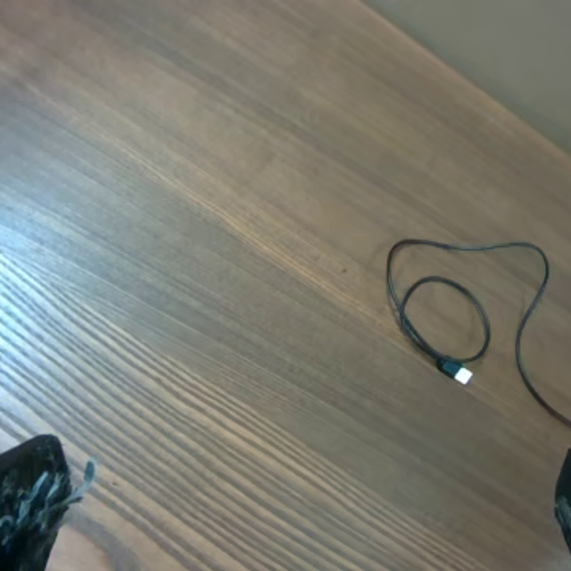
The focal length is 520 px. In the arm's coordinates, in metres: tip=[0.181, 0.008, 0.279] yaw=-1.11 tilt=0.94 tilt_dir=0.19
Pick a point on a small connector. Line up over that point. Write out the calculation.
Small connector: pixel (451, 367)
Where the gripper would land: (165, 505)
Error right in the picture ≈ 0.240 m
Error up in the picture ≈ 0.123 m
Picture right, in the arm's axes = (cos(yaw), sin(yaw)) = (cos(-1.11), sin(-1.11)) = (0.445, -0.896)
Picture up, in the arm's axes = (-sin(yaw), cos(yaw)) = (0.896, 0.445)
Move = error right * picture right + error up * picture up = 0.240 * (0.445, -0.896) + 0.123 * (0.896, 0.445) = (0.217, -0.160) m
New position = tip + move = (0.181, 0.008) + (0.217, -0.160) = (0.398, -0.152) m
Distance to move = sqrt(0.217^2 + (-0.160)^2) = 0.270 m
Lined up before moving (within 0.02 m)? 0.270 >= 0.02, so no
